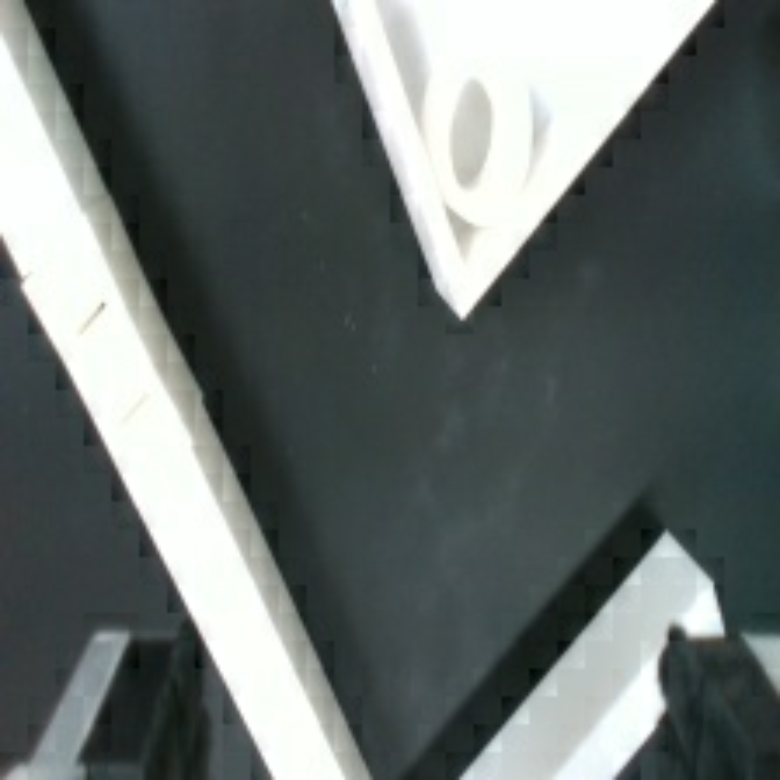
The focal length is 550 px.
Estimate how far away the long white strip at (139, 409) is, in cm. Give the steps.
Physical size ≈ 3.2 cm
Edges: (100, 428), (195, 385)
Apparent size = sqrt((195 - 100)^2 + (428 - 385)^2) = 104 px
Distance = focal length * physical size / apparent size = 550 * 3.2 / 104 = 16.9 cm
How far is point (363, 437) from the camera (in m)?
0.22
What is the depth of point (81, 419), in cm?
19.4
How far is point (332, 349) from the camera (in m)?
0.21
